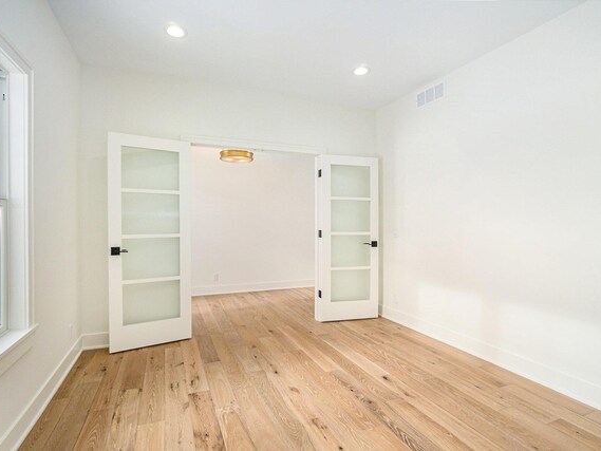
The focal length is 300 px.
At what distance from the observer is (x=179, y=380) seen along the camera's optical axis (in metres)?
2.38

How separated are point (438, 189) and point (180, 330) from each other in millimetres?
3202

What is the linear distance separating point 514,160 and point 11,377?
385 cm

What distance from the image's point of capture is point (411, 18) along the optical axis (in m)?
2.43

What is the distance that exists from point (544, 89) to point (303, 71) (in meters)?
2.12

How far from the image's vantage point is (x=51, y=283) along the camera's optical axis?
2.14 meters

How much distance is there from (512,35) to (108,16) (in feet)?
10.8

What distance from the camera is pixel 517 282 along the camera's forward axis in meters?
2.69

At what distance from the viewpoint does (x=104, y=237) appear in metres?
3.03

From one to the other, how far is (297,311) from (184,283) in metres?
1.84

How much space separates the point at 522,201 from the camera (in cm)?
265

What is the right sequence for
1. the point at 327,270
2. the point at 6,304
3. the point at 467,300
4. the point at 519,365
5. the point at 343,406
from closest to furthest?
the point at 6,304, the point at 343,406, the point at 519,365, the point at 467,300, the point at 327,270

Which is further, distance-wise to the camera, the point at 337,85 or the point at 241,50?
the point at 337,85

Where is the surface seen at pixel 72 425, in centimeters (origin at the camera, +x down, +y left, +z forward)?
(122, 140, 181)

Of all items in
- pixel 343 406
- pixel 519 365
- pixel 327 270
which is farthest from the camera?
pixel 327 270

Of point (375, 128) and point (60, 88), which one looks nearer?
point (60, 88)

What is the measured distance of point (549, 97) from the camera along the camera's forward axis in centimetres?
246

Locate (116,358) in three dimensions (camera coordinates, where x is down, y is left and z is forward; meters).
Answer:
(1.23, 1.71, 2.75)

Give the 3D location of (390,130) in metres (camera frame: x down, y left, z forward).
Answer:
(-1.26, -1.19, 4.09)

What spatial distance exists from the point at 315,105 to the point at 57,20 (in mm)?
2685

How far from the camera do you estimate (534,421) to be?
1987 mm

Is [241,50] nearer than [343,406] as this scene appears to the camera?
No

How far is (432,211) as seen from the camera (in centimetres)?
349
